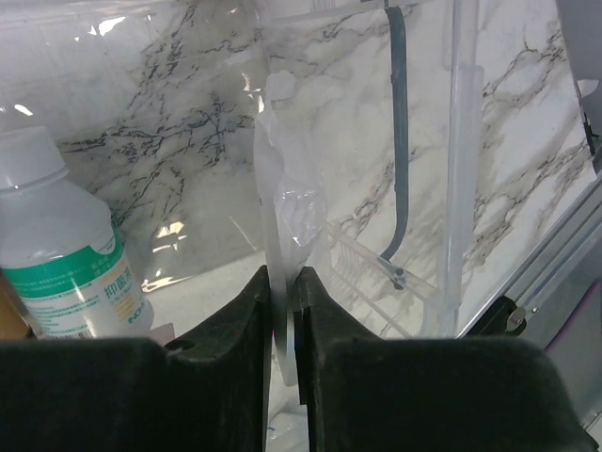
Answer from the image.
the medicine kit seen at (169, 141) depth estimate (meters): 0.186
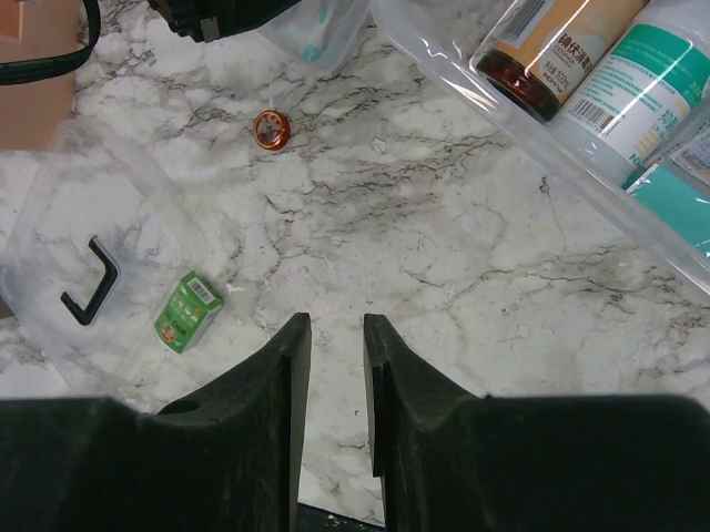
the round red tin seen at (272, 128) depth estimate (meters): 0.290
